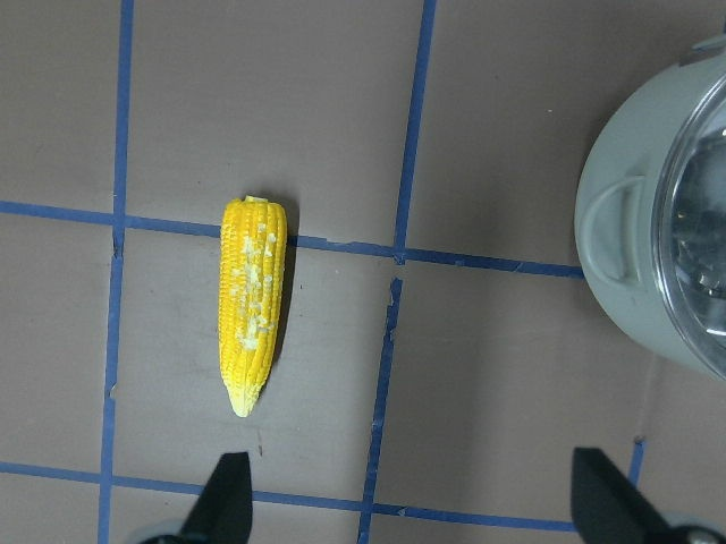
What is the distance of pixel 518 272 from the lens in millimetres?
452

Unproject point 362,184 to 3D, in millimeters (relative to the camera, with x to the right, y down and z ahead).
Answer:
(-3, -76, 441)

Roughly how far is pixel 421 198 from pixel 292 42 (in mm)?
164

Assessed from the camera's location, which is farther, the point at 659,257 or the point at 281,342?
the point at 281,342

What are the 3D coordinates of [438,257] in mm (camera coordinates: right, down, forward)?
(62, -14, 450)

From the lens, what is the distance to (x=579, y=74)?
0.427m

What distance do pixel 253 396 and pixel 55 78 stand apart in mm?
306

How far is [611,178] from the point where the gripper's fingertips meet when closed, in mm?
277

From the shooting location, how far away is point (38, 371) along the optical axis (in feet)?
1.526

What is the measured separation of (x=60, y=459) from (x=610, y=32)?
60.2 cm

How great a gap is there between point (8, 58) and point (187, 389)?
1.019 ft

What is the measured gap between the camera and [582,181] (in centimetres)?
40.0

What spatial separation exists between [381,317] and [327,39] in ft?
0.769

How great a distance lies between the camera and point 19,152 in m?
0.436

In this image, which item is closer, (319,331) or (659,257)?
(659,257)

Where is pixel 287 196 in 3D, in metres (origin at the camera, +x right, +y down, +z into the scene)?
(-0.066, -0.065, 0.443)

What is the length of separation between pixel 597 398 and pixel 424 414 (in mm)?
155

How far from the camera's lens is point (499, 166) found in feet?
1.439

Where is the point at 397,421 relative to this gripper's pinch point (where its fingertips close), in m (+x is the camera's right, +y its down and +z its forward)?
(0.016, 0.075, 0.313)

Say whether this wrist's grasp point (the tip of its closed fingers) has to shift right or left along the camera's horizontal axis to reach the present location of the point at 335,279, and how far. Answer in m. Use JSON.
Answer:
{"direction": "left", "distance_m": 0.039}

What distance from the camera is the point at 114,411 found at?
472 mm

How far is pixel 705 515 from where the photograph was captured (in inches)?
19.20

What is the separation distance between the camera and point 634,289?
330 millimetres

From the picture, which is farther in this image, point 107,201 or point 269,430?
point 269,430

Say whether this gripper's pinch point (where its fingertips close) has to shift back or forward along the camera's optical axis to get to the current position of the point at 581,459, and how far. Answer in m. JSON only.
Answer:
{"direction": "back", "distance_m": 0.021}
